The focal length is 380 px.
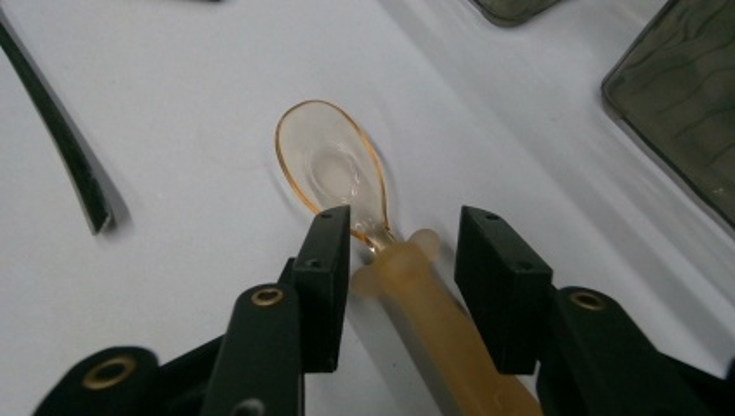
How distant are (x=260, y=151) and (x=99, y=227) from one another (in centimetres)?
5.4

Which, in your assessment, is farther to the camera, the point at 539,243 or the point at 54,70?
the point at 54,70

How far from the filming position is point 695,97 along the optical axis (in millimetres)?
99

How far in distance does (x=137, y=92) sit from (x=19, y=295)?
0.252ft

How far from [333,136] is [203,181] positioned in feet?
0.149

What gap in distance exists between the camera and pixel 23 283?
0.374 ft

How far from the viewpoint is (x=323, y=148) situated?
12.6 centimetres

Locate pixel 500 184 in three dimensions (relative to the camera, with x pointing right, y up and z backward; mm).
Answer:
(42, 7, -119)

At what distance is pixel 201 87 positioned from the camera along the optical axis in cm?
13.9

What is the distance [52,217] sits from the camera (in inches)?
4.80

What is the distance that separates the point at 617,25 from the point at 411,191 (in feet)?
0.341

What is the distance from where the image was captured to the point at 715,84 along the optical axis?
0.094 m

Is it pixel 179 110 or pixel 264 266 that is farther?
pixel 179 110

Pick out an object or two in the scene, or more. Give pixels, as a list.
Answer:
- clear amber plastic spoon (330, 160)

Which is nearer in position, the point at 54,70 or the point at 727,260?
the point at 727,260

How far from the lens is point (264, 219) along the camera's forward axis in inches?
4.64

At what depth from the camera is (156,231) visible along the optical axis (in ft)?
0.388

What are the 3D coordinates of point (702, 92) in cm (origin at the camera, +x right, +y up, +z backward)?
(8.7, 3.0, -9.7)
